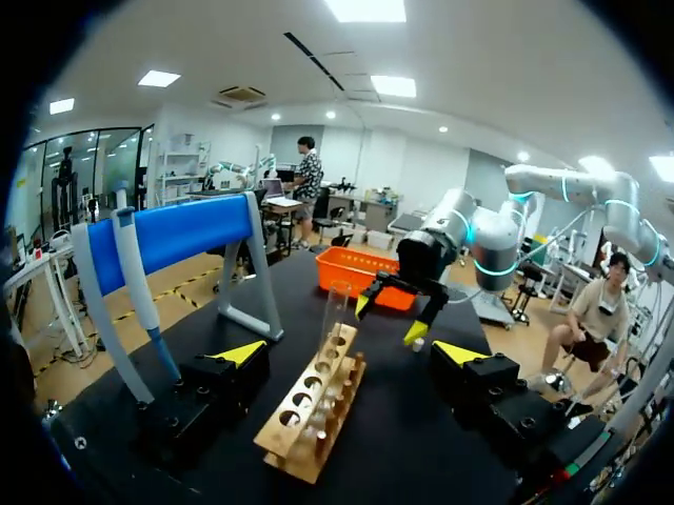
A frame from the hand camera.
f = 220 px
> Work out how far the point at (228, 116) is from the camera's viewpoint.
385.9 centimeters, roughly.
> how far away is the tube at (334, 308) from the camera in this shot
About 22.0 centimeters from the camera.
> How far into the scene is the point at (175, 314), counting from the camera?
The point at (175, 314) sits about 136.1 centimeters away.
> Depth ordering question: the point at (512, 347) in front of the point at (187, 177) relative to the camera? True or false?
True.
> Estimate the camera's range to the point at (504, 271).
Somewhere near 38.6 centimeters.
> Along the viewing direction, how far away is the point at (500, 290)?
Estimated at 42.1 centimeters.
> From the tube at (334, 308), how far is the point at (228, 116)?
My estimate is 581.2 centimeters.
